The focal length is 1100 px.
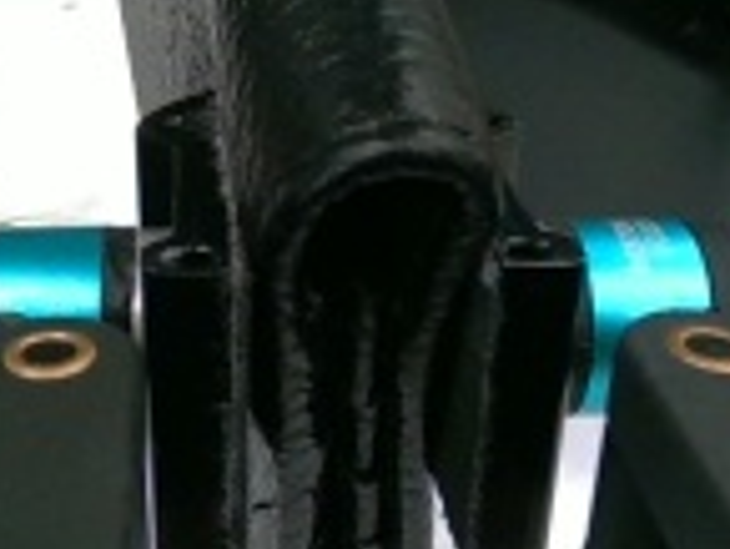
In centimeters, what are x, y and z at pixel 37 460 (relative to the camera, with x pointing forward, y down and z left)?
(6.2, 1.1, 1.9)

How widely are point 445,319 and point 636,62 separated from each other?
31.7cm

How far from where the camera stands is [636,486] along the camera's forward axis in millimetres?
78

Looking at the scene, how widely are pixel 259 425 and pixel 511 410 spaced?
0.02 meters

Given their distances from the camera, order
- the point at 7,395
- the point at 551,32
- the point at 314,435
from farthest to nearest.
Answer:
1. the point at 551,32
2. the point at 314,435
3. the point at 7,395

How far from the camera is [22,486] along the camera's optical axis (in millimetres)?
60

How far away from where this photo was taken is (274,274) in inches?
3.36

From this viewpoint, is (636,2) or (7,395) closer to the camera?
(7,395)

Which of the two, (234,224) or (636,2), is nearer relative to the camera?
(234,224)

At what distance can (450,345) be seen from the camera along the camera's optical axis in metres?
0.09

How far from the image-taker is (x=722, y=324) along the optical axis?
0.08 m

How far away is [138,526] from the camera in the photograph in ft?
0.20

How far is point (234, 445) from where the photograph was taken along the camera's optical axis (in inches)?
3.43

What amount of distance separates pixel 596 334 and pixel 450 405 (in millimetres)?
13

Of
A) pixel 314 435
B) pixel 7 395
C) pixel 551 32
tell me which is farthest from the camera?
pixel 551 32

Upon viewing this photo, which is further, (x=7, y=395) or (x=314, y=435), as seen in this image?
(x=314, y=435)

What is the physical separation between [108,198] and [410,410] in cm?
24.1

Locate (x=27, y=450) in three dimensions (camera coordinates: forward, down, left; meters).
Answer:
(0.063, 0.010, 0.020)

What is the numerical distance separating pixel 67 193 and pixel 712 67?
0.716 ft

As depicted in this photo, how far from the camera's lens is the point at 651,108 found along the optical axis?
362 millimetres

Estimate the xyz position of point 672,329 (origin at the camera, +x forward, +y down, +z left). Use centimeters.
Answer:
(8.0, 0.4, -2.1)

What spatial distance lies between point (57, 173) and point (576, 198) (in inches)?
6.02

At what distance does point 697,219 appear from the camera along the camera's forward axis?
318 mm
